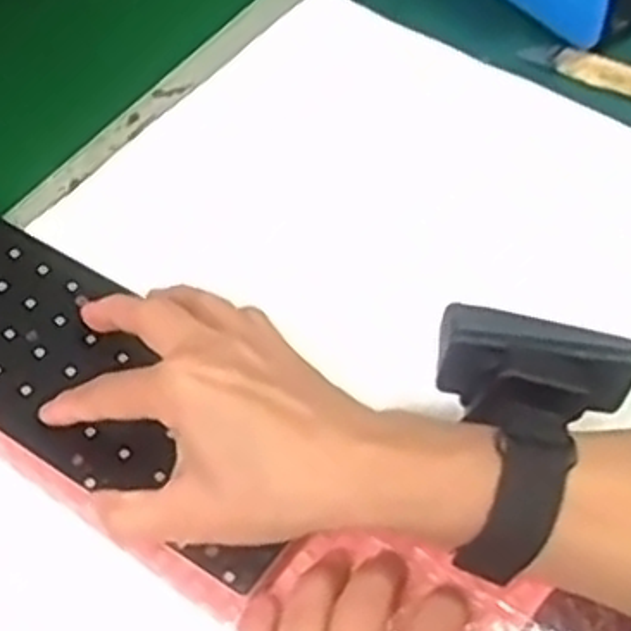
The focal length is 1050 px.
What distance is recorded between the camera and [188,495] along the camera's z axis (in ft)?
1.27

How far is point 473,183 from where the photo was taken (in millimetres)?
632

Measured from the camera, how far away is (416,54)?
0.62m

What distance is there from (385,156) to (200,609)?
34.0 cm

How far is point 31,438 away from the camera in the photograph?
43.0 cm

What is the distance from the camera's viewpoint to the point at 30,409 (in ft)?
1.45

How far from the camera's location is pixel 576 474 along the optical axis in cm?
37.8

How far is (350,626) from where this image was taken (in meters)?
0.36

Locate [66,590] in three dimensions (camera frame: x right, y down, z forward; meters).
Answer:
(-0.099, 0.110, 0.404)

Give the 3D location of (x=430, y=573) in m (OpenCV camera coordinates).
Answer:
(0.044, 0.101, 0.413)

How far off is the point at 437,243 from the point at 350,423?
29.5 cm

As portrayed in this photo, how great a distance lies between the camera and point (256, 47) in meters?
0.66

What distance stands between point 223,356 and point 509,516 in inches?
4.64

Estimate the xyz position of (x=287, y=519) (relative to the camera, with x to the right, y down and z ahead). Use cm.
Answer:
(-1.0, 7.4, 37.6)

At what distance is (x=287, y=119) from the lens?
67.7 cm
